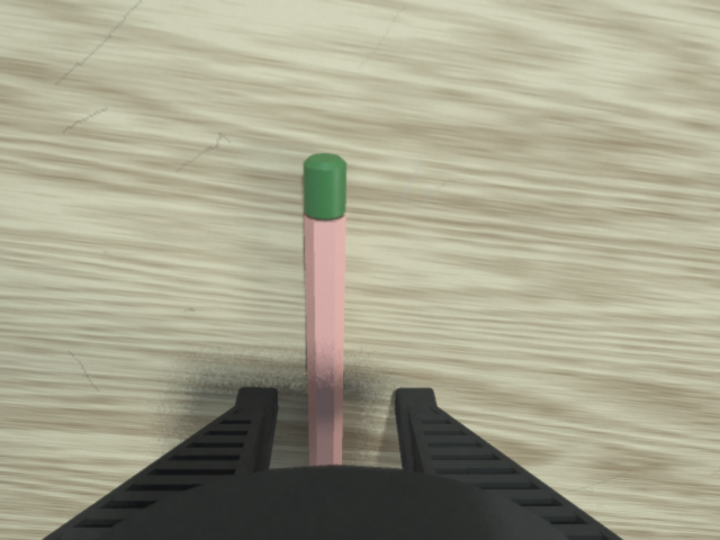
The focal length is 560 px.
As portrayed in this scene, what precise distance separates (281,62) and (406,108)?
0.89 inches

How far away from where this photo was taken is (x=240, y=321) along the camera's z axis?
0.387 feet

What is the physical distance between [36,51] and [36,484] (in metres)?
0.105

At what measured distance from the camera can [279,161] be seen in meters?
0.102

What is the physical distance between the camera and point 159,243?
10.9 centimetres

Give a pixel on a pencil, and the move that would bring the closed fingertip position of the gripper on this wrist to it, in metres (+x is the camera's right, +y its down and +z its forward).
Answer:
[325,302], offset (-0.001, -0.023, -0.018)

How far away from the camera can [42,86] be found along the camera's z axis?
95mm

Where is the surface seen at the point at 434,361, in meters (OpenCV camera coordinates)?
(0.017, 0.020, 0.124)

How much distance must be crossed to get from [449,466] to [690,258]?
0.215ft

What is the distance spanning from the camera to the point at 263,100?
0.317 ft

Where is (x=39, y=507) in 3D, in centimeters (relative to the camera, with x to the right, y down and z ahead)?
(-8.2, 6.1, 14.3)

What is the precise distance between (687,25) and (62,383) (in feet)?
0.463

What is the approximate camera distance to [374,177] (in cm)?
10.4

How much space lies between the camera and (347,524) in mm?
52

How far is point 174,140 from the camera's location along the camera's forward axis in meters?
0.100
